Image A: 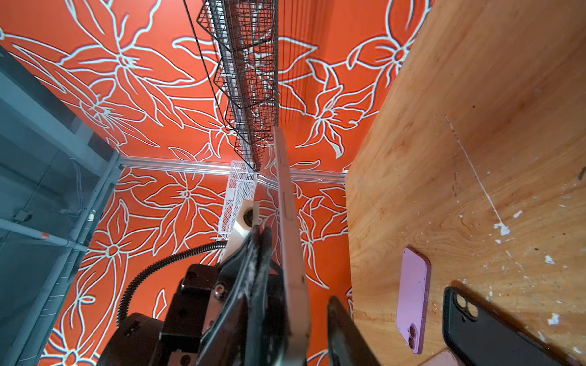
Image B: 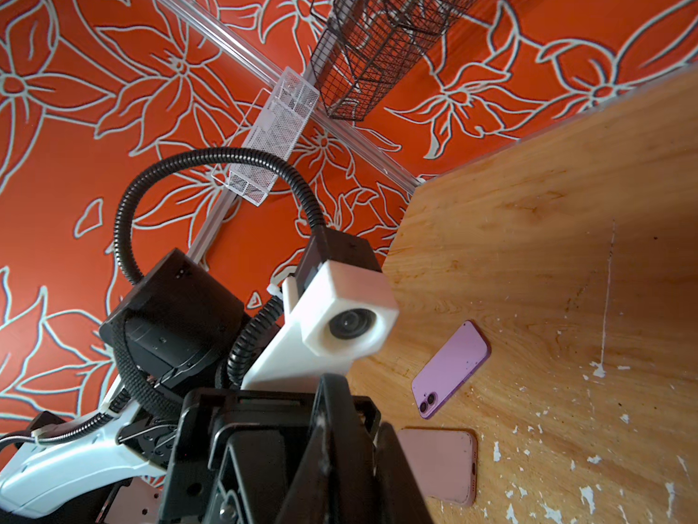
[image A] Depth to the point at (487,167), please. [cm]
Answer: Around 26.0 cm.
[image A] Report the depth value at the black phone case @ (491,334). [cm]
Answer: The black phone case @ (491,334) sits about 23.9 cm away.
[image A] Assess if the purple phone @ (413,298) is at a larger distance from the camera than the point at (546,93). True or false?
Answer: True.
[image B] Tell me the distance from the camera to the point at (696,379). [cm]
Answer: 25.2 cm, roughly.
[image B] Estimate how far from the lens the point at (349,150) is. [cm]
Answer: It's about 88.5 cm away.
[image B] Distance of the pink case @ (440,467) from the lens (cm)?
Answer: Approximately 40.5 cm.
